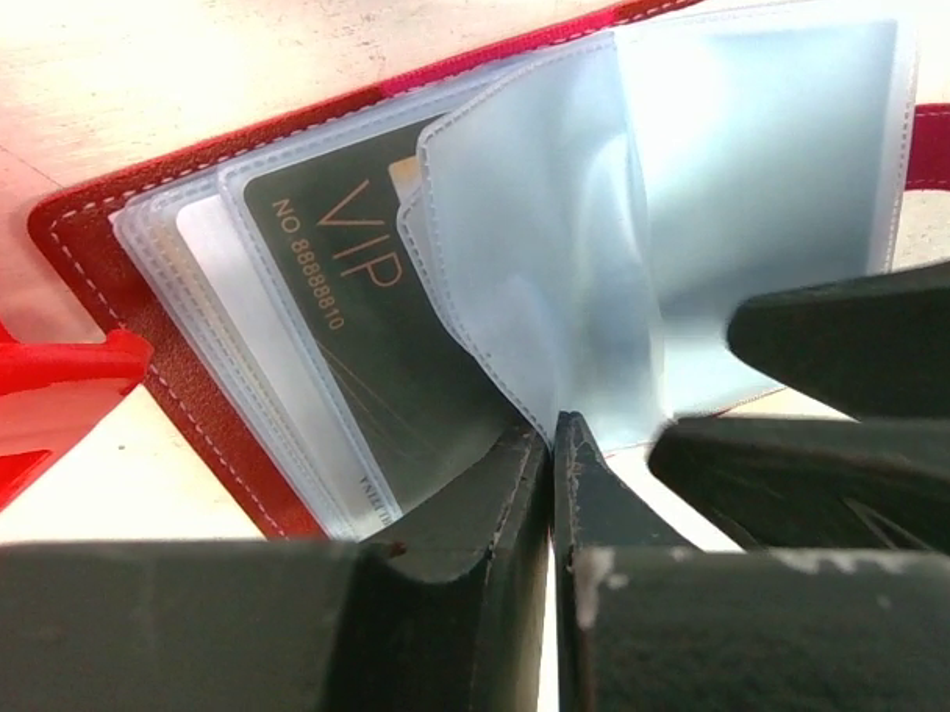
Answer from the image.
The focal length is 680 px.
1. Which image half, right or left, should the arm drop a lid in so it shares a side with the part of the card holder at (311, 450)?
left
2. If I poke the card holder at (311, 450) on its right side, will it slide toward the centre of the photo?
no
